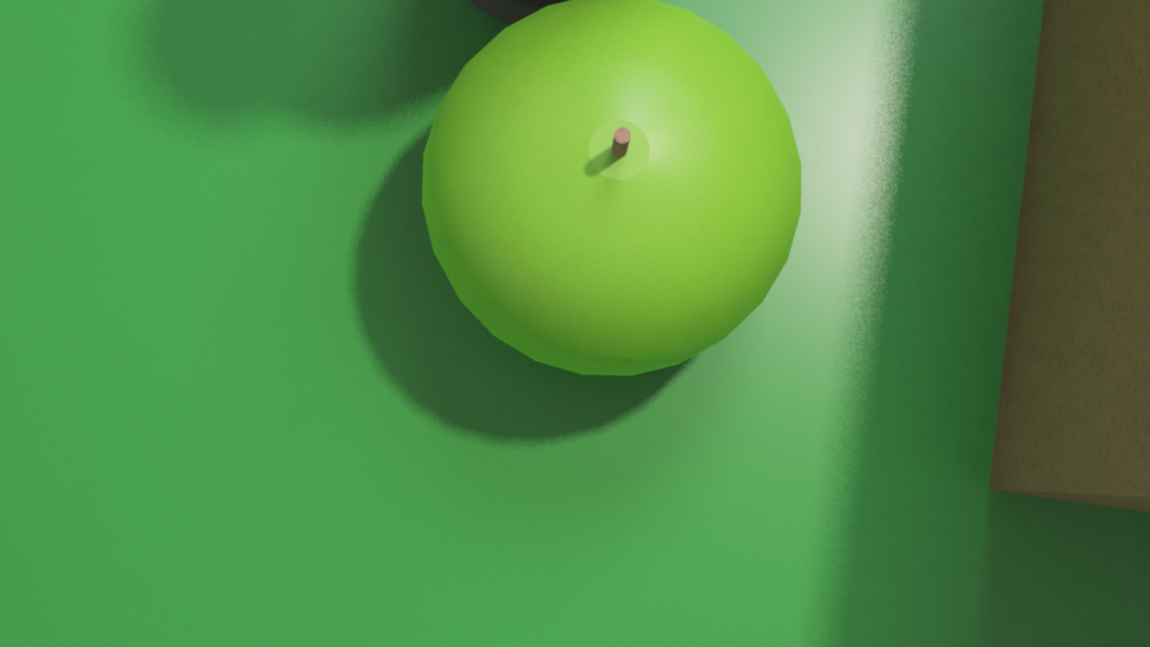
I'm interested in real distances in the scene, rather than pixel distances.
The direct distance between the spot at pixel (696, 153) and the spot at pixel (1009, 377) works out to 3.6 in.
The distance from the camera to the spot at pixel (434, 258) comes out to 11.2 in.
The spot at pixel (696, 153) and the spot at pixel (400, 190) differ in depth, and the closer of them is the spot at pixel (696, 153).
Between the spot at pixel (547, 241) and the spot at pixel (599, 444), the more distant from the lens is the spot at pixel (599, 444).
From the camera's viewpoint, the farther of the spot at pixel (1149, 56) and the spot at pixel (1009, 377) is the spot at pixel (1009, 377).
